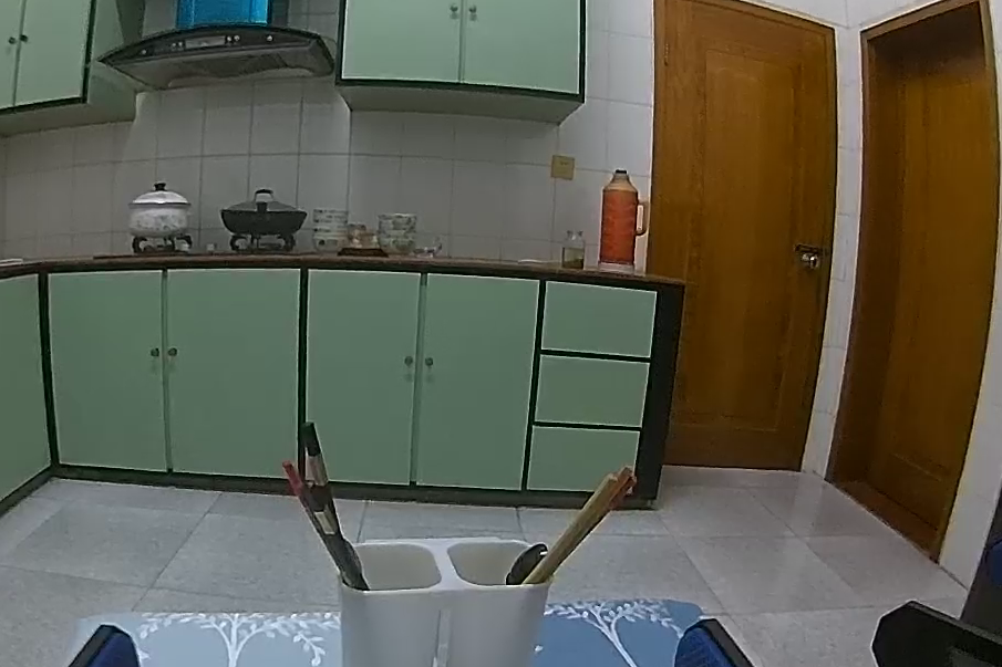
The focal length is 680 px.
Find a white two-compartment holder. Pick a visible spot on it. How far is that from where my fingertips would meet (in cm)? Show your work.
Where the fingertips would meet: pixel (405, 610), depth: about 13.1 cm
White two-compartment holder: pixel (440, 612), depth: about 45.2 cm
Forward = object depth - fingertip depth = 45.2 - 13.1 = 32.1 cm
Right of the fingertips: about 2.3 cm
Down from the fingertips: about 8.7 cm
Distance = sqrt(forward^2 + right^2 + down^2) = sqrt(32.1^2 + 2.3^2 + 8.7^2) = 33.3 cm
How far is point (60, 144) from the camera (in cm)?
239.9
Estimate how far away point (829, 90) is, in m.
2.22
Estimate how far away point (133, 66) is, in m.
1.99
